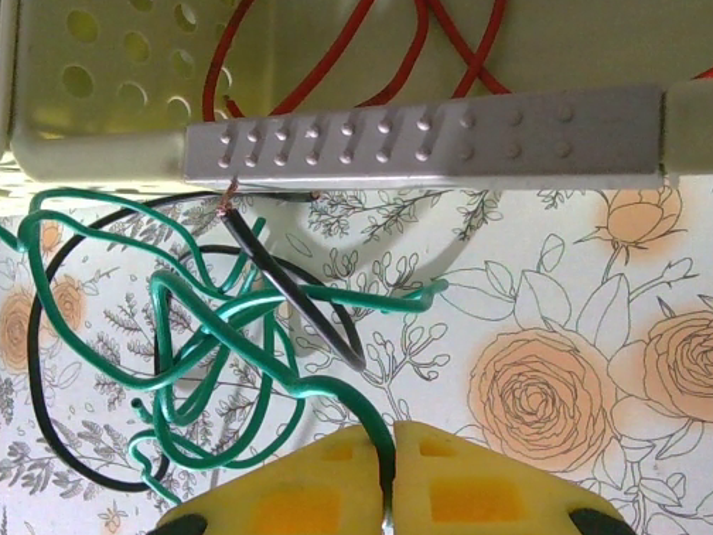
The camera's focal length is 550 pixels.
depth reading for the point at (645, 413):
5.3in
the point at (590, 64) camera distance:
5.5in
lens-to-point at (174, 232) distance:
8.9in
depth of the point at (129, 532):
9.3in
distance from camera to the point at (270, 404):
7.8in
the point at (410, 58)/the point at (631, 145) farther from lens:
the point at (410, 58)
